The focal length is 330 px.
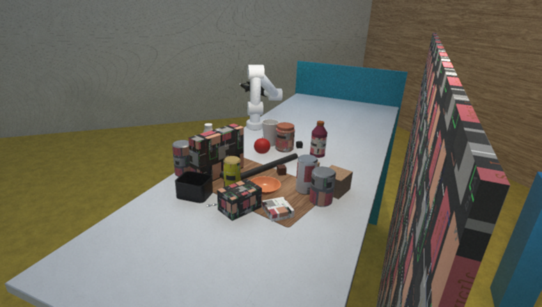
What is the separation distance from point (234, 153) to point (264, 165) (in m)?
0.12

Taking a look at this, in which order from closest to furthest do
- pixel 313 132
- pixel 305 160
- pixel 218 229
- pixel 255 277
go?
1. pixel 255 277
2. pixel 218 229
3. pixel 305 160
4. pixel 313 132

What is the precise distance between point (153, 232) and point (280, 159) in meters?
0.56

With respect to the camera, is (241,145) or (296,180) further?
(241,145)

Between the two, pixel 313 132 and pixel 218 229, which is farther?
pixel 313 132

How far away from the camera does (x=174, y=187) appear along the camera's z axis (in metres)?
1.13

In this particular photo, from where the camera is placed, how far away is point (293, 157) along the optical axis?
4.394ft

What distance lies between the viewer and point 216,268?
79.7cm

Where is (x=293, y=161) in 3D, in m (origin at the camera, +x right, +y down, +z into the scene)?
(0.092, 0.032, 1.354)

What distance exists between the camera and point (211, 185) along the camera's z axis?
1.08 metres

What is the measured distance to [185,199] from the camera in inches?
41.53

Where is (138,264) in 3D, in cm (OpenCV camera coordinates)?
(-31.7, 26.5, 79.9)

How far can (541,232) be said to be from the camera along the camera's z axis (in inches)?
62.46

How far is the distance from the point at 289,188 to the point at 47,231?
204.1 cm

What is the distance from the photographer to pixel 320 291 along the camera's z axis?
2.438 ft

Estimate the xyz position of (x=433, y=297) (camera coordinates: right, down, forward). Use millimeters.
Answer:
(170, 151, 350)

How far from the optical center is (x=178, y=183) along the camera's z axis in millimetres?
1038

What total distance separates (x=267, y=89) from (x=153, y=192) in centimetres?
89.1

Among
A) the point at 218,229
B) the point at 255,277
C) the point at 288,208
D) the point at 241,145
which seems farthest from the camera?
the point at 241,145

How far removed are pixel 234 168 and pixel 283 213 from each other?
202mm

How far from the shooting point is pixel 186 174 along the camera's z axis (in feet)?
3.64

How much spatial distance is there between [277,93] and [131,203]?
107.4cm

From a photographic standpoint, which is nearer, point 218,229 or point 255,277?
point 255,277
